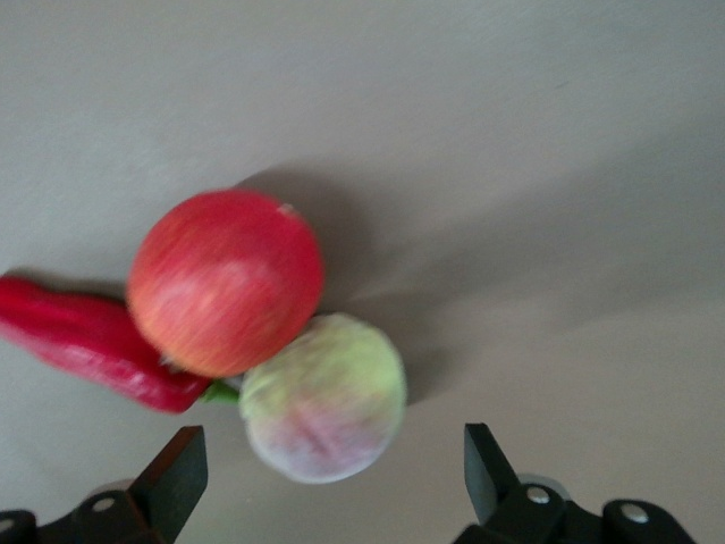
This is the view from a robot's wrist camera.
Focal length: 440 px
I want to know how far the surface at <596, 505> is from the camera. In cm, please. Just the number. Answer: 26.0
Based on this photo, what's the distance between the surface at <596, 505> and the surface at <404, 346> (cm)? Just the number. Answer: 15.7
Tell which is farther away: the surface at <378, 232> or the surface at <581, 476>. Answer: surface at <581, 476>
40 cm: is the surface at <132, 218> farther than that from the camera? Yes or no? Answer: no
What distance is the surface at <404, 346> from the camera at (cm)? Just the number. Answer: 23.2
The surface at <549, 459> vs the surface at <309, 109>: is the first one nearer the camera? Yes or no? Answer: no
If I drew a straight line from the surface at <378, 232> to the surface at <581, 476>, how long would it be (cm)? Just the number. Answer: 18.8
